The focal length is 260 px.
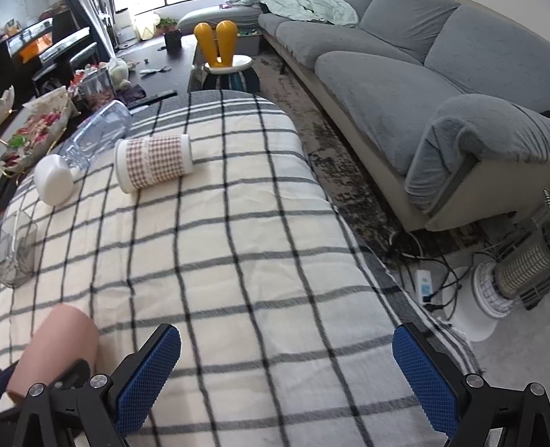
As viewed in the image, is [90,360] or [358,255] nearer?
[90,360]

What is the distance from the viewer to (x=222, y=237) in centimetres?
27.7

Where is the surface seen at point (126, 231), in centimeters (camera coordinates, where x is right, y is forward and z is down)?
(-18.5, 28.6, 0.6)

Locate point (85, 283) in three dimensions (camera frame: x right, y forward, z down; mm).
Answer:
(-228, 244, 64)

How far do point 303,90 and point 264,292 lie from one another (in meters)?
1.569

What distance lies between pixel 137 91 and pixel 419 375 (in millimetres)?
954

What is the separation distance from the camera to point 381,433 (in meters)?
0.127

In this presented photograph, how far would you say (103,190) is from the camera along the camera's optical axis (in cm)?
33.0

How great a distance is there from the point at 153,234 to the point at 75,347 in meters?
0.158

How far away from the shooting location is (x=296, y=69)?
131.0cm

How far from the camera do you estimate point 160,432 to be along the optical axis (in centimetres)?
15.9

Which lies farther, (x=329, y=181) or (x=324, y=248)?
(x=329, y=181)

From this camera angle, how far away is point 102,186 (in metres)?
0.335

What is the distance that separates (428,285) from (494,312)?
254 mm

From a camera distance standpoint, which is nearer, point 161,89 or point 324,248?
point 324,248

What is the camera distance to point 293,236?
0.905ft

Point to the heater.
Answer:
(535,258)

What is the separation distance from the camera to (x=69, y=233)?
0.946 ft
